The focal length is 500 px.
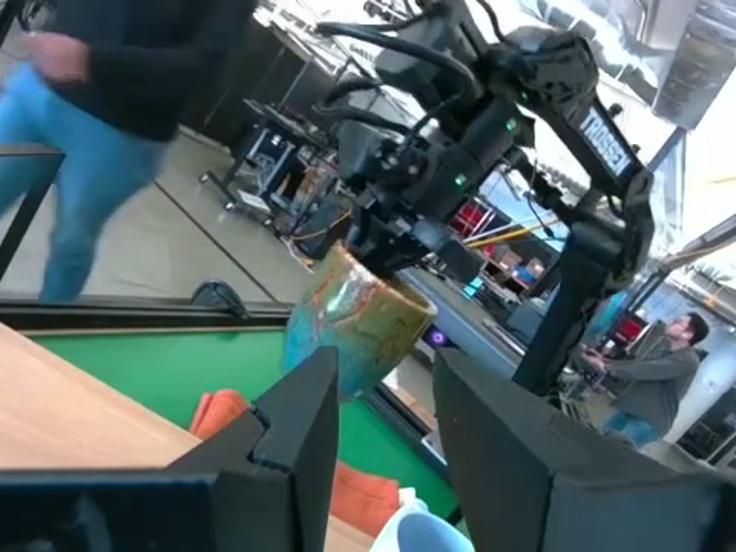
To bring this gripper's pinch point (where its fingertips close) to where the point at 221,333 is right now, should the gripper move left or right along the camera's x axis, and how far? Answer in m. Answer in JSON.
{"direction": "left", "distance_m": 0.222}

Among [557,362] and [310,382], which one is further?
[557,362]

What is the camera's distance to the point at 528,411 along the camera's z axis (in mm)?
75

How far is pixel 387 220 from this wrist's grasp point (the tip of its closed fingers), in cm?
30.8

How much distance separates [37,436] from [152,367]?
227 millimetres

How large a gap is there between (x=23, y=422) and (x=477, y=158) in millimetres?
379

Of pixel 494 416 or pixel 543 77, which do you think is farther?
pixel 543 77

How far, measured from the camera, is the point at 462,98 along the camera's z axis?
386 mm

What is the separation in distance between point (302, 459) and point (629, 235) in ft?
1.846

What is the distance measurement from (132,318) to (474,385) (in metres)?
0.555

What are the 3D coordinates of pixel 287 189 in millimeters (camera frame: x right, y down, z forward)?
(-720, -767, 4389)

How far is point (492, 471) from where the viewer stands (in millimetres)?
75

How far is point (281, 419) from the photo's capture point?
0.070 m

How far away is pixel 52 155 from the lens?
33.1 centimetres

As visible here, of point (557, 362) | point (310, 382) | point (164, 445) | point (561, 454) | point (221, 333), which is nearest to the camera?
point (561, 454)

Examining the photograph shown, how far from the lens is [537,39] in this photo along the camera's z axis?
15.81 inches

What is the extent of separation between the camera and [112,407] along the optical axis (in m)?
0.379

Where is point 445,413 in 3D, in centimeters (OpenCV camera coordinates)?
(1.5, 2.6, 9.5)

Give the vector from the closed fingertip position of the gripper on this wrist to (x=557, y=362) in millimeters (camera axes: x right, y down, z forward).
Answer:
(226, 86, 508)

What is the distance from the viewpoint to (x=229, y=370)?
652mm

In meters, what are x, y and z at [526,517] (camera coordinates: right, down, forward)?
(0.021, 0.032, 0.065)

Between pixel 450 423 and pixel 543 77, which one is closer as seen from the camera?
pixel 450 423

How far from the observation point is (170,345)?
0.602m

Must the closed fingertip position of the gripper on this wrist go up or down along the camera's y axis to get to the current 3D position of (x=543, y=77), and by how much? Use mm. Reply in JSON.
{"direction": "up", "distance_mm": 178}

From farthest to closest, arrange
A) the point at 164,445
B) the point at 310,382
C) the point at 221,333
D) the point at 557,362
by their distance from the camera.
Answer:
the point at 221,333 > the point at 557,362 > the point at 164,445 > the point at 310,382

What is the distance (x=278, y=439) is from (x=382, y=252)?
35.9 cm

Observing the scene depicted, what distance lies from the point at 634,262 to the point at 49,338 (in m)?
0.611
